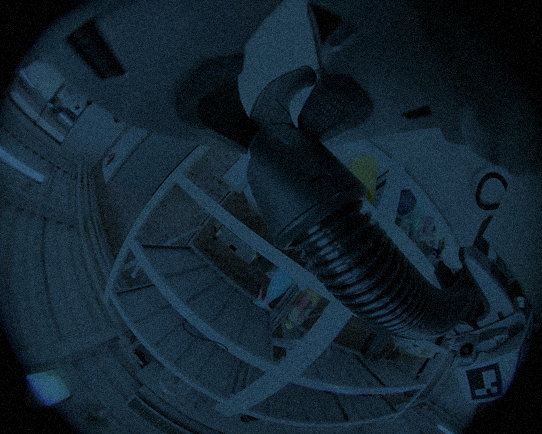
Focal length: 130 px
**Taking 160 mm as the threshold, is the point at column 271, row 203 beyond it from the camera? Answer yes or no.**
no

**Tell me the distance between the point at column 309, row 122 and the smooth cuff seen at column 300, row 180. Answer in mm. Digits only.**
61

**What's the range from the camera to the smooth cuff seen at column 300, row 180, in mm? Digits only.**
65

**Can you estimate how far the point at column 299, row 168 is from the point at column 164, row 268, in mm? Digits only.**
826

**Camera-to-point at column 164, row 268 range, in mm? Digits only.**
538

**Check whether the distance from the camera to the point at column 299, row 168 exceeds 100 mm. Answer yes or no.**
no

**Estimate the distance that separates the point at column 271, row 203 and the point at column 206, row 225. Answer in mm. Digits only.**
1286

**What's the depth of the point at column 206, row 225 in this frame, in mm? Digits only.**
1176

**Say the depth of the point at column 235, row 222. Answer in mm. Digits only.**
493

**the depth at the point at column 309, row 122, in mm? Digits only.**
88

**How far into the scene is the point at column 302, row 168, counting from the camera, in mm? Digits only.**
67

